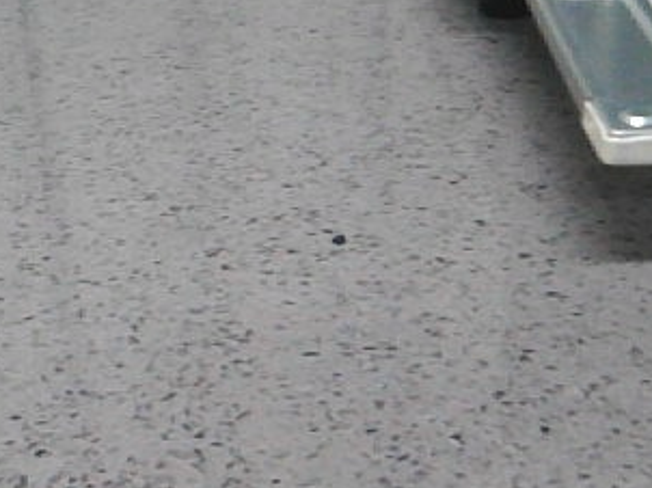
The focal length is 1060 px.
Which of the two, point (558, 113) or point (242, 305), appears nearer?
point (242, 305)

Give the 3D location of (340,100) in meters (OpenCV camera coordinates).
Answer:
(0.004, -0.045, 0.337)

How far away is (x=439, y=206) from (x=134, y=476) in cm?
11.8

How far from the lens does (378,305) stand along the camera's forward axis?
9.42 inches

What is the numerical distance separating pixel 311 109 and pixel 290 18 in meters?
0.08

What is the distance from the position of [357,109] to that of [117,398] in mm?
148

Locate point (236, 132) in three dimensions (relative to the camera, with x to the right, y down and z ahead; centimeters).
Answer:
(-2.7, -3.3, 31.8)

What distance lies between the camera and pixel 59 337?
0.23 m

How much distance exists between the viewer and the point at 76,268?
254mm

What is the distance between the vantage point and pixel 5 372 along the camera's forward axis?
21.9cm

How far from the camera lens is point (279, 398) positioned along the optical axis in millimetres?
212

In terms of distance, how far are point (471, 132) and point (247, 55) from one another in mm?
95

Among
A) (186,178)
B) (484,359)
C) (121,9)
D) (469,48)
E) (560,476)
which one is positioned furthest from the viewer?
(121,9)

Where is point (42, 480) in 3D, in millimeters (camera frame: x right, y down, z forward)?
(-52, 44, 192)

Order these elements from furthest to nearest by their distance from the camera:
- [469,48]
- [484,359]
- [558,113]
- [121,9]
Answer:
[121,9], [469,48], [558,113], [484,359]

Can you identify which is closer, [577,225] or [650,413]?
[650,413]

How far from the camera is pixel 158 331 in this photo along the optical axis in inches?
9.11

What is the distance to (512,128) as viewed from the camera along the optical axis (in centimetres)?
31.6

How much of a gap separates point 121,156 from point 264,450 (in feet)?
0.44

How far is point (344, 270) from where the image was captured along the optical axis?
252 mm

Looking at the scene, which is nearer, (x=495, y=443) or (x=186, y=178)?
(x=495, y=443)

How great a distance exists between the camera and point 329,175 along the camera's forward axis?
29.3 cm

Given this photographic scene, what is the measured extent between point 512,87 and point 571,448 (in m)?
0.17
